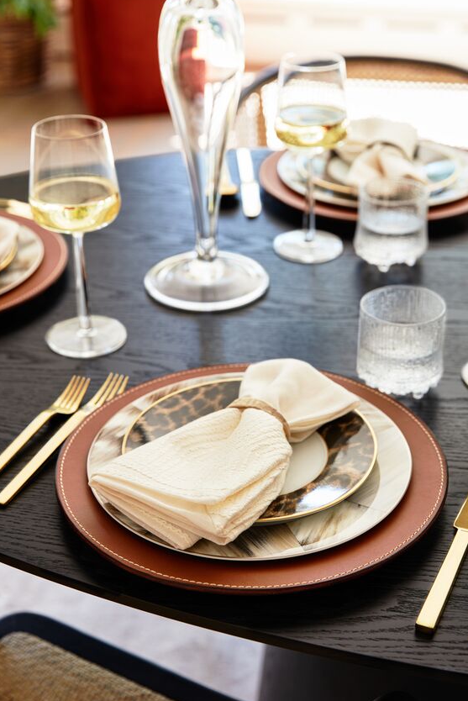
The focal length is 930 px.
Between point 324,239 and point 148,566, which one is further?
point 324,239

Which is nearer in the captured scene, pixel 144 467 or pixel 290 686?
pixel 144 467

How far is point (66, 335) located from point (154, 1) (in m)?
3.40

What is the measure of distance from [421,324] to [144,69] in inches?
142

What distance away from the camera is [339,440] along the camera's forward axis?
91 cm

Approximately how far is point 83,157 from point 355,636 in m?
0.63

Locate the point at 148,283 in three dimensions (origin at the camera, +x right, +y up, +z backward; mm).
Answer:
(-119, 92, -1283)

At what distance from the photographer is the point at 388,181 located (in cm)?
134

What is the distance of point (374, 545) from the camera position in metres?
0.79

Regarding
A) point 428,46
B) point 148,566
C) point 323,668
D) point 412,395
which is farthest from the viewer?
point 428,46

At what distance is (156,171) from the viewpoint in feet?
5.33

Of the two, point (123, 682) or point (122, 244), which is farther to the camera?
point (122, 244)

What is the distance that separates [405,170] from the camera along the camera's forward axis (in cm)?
138

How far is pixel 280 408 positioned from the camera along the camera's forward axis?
0.91m

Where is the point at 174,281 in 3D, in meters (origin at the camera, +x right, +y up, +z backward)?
(-0.08, 0.09, -1.28)

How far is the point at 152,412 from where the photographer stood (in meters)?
0.96

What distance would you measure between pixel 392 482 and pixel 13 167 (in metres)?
3.34

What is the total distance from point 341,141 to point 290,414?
0.56 metres

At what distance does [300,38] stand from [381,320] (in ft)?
14.7

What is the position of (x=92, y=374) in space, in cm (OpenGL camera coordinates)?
(-17, -3, -109)

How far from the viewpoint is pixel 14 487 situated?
90cm

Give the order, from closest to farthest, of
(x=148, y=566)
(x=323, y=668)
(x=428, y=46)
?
(x=148, y=566), (x=323, y=668), (x=428, y=46)

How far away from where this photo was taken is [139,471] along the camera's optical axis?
0.82 meters
